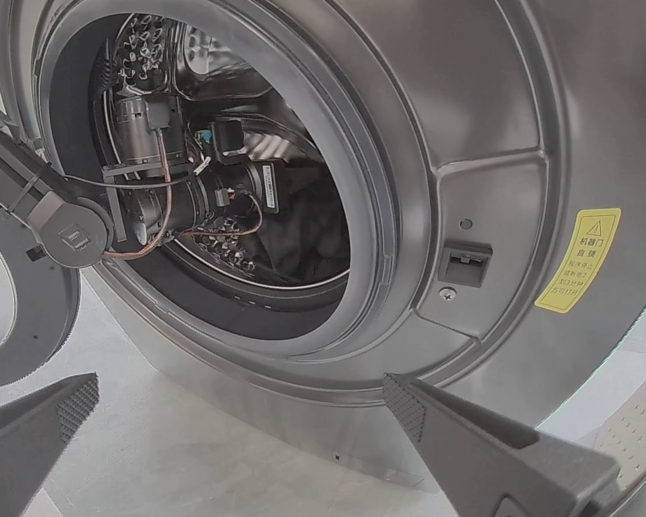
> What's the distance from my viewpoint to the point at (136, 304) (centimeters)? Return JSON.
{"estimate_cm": 35.8}
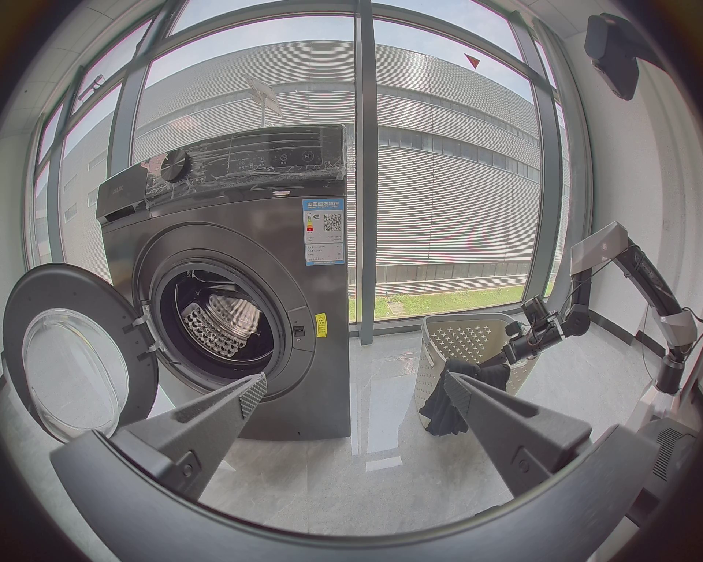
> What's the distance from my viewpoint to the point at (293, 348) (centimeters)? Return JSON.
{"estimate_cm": 38.1}
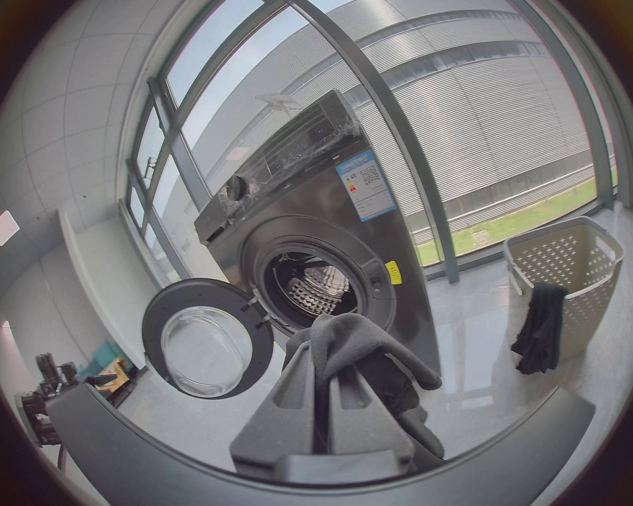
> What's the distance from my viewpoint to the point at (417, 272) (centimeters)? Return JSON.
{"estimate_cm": 30.8}
